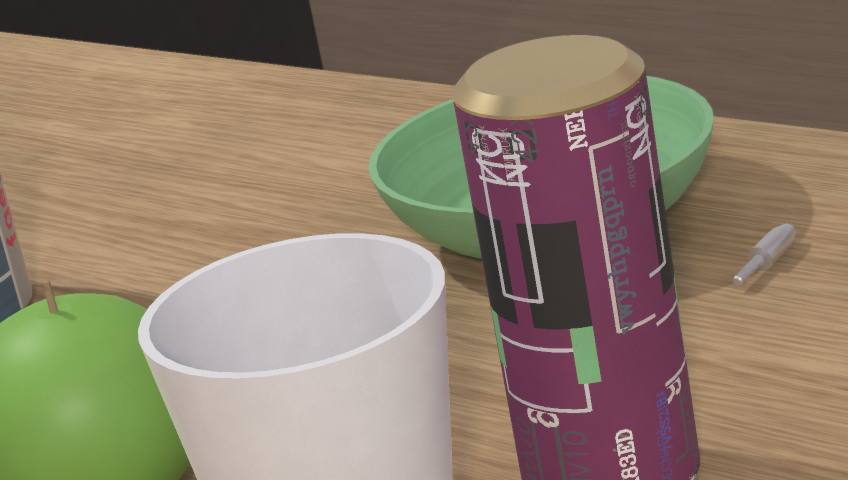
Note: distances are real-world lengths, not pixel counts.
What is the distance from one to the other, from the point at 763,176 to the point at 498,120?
279 millimetres

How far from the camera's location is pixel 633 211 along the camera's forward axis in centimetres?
57.8

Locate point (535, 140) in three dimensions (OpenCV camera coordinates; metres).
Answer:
(0.029, -0.026, 0.563)

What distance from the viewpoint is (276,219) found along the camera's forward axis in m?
0.866

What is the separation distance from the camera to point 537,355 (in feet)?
1.948

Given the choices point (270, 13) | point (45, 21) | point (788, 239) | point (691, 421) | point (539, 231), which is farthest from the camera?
point (45, 21)

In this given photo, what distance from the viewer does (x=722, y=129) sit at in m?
0.870

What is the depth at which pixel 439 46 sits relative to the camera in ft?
11.093

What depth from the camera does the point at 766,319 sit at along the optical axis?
0.714m

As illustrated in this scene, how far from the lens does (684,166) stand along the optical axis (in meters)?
0.757

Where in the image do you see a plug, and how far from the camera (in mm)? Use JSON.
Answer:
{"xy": [766, 252], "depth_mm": 743}

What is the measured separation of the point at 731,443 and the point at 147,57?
1.721ft

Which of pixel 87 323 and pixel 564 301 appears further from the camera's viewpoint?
pixel 87 323

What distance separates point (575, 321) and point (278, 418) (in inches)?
3.67

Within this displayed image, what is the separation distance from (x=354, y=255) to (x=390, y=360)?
0.067 m

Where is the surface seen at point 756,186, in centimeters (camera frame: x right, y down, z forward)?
(12.7, -2.0, 81.3)

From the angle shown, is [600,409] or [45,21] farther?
[45,21]

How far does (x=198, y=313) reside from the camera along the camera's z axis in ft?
1.958
